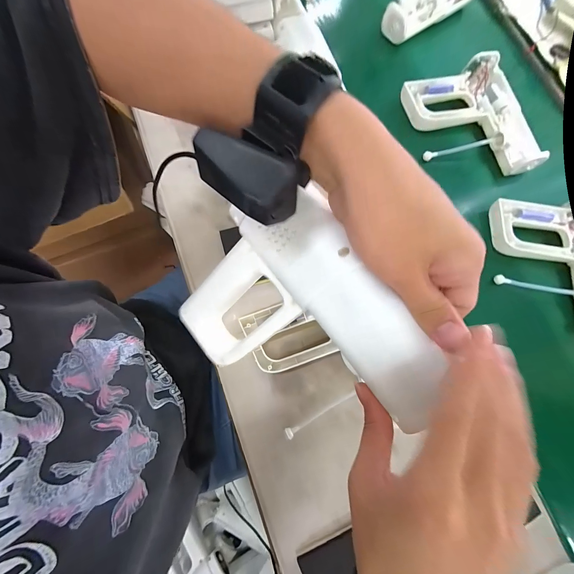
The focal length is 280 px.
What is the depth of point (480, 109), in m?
0.456
